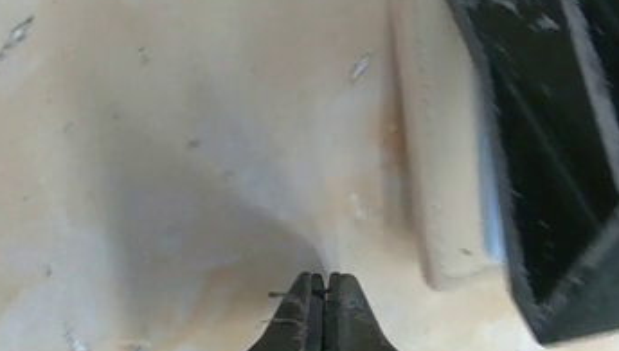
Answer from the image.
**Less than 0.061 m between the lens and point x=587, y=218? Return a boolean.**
false

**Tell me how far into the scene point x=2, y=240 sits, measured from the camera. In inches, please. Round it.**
approx. 5 in

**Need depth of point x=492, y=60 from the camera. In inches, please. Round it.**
approx. 5 in

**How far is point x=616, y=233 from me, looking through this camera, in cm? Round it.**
approx. 8 cm

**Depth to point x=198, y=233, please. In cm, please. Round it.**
approx. 14 cm

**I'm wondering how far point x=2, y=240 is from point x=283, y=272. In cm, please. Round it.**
approx. 5 cm

